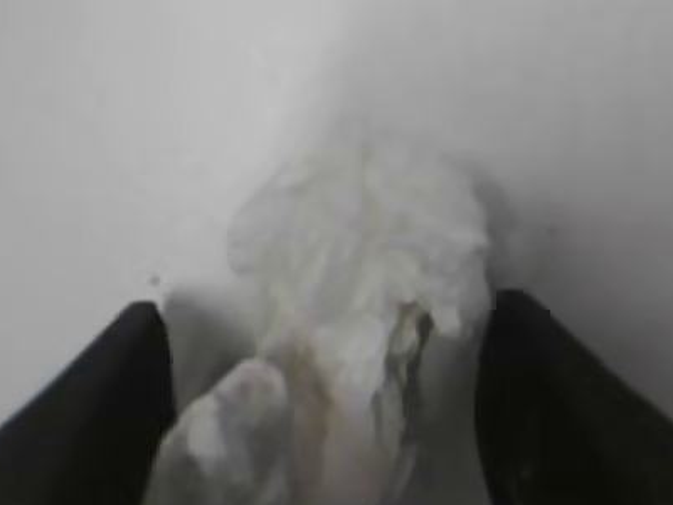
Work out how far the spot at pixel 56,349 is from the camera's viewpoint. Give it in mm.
121mm.

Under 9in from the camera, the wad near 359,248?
Yes.

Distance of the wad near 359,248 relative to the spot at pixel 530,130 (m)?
0.027m.

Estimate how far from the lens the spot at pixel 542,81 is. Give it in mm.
105mm.

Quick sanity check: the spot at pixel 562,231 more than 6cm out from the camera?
Yes.

